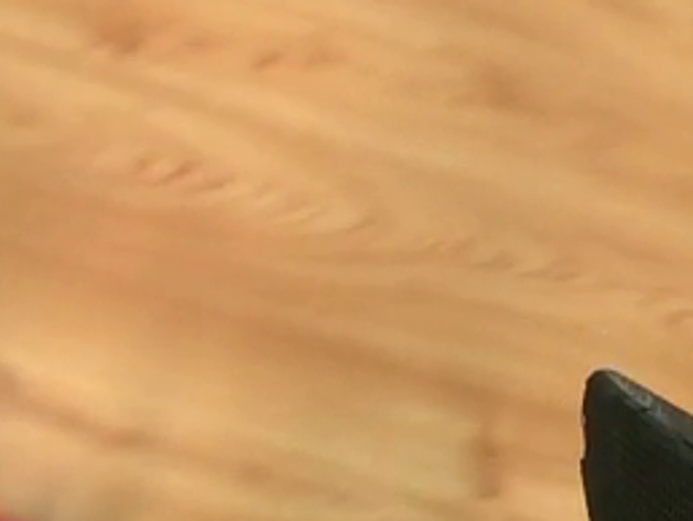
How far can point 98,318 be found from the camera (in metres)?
0.441

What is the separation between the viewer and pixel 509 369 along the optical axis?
1.558 feet

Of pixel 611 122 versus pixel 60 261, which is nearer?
pixel 60 261

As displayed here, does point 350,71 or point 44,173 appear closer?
point 44,173

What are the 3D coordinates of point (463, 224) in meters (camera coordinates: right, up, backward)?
(0.053, 0.017, -0.491)

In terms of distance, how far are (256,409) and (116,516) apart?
0.238ft

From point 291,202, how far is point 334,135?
40mm

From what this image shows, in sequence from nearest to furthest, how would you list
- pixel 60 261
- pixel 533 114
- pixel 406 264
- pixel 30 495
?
pixel 30 495, pixel 60 261, pixel 406 264, pixel 533 114

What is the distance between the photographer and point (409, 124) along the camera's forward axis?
1.642ft

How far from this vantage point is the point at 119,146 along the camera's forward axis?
466mm

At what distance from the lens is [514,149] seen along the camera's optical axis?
20.02 inches

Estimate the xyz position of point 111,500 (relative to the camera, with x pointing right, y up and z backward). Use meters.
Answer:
(-0.096, -0.097, -0.420)

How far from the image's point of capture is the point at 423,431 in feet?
1.501

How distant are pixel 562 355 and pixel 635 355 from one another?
0.117ft

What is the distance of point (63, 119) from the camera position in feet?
1.521

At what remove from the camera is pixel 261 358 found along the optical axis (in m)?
0.451

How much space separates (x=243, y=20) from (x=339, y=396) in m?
0.184

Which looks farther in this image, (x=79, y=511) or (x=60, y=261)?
(x=60, y=261)

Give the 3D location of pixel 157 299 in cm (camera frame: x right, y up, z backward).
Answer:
(-8.2, -1.7, -44.9)

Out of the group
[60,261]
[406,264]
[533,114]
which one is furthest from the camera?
[533,114]

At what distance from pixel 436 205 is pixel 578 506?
5.84 inches

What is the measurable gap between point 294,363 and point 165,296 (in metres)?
0.063

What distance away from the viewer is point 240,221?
468 mm
